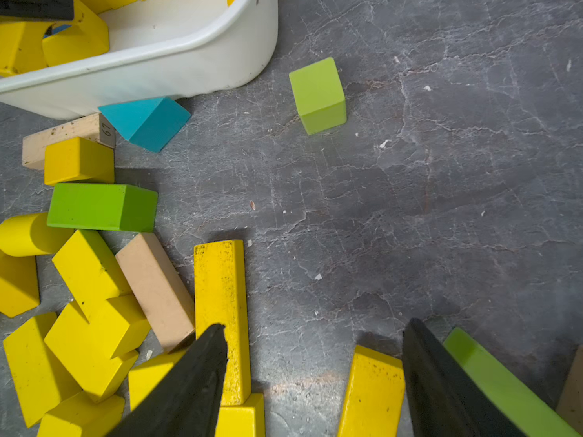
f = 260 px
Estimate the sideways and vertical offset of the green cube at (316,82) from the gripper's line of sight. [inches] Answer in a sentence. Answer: Lining the jaws up with the green cube at (316,82) requires a translation of 0.1 inches to the right and 2.8 inches up.
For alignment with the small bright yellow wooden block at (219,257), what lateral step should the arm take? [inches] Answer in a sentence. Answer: For the fingers to line up with the small bright yellow wooden block at (219,257), the hand should shift 2.4 inches to the left.
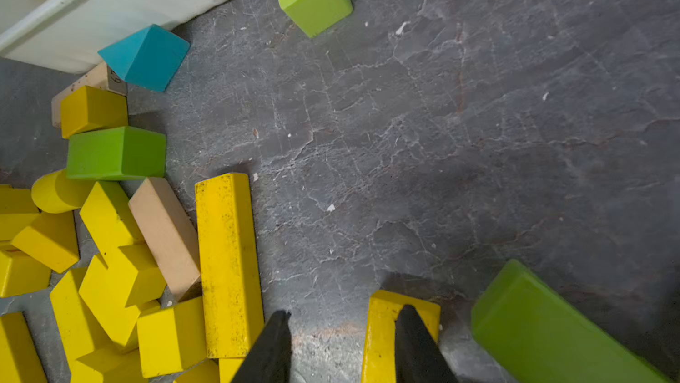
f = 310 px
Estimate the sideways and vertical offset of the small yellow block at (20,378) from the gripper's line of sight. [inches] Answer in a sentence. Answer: Lining the jaws up with the small yellow block at (20,378) requires a translation of 9.6 inches to the left and 6.1 inches down.
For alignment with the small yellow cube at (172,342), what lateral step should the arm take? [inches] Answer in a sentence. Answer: For the fingers to line up with the small yellow cube at (172,342), the hand should shift 3.5 inches to the left.
